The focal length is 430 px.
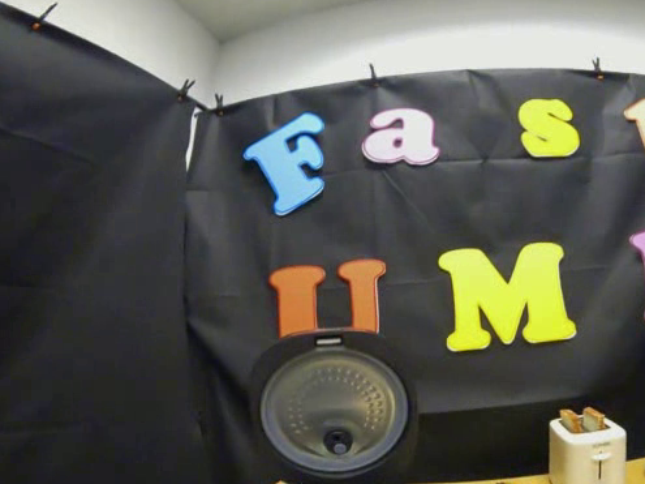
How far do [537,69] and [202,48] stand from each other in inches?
71.26

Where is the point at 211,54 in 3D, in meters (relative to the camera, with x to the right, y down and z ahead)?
(-0.709, -1.289, 2.201)

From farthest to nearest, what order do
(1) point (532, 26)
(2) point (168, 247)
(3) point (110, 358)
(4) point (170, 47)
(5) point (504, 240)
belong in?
(4) point (170, 47), (1) point (532, 26), (2) point (168, 247), (5) point (504, 240), (3) point (110, 358)

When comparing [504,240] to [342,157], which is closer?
[504,240]

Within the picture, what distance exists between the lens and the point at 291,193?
4.077ft

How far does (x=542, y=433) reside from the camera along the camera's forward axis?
839 millimetres

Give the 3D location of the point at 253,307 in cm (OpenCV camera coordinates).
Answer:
(-19.8, 20.1, 114.7)

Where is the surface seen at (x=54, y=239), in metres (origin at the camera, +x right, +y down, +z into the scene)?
(-0.676, -0.045, 0.883)

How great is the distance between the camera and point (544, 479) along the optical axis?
0.685 meters

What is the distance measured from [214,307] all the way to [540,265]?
3.002 ft

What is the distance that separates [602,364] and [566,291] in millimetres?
247

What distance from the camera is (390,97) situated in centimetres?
128.3

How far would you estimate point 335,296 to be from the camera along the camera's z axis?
110.8 cm

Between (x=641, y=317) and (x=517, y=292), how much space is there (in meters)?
0.366

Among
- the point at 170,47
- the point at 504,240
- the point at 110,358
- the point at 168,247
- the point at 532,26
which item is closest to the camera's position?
the point at 110,358

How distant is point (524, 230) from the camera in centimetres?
104.6

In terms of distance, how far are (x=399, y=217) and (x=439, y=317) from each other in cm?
33.6

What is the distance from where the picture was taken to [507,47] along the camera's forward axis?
4.860ft

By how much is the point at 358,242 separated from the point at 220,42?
198.7cm

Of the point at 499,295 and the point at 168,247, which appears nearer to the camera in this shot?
the point at 499,295

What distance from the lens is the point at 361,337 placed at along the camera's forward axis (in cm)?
50.1

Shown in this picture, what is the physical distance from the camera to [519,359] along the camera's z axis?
36.56 inches
